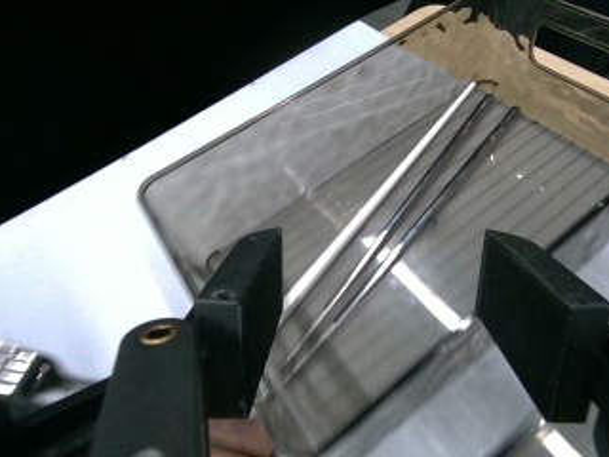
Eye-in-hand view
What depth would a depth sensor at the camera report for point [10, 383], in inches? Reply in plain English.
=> The camera is 9.9 inches from point [10, 383].
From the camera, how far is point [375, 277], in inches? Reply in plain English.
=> About 9.5 inches from the camera.
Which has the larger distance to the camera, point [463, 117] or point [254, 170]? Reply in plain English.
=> Point [463, 117] is deeper.
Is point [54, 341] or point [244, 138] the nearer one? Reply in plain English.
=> Point [244, 138] is nearer the lens.
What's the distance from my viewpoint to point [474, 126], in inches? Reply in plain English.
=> 11.3 inches.
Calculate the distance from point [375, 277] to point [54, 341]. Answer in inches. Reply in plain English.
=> I'd say 7.9 inches.
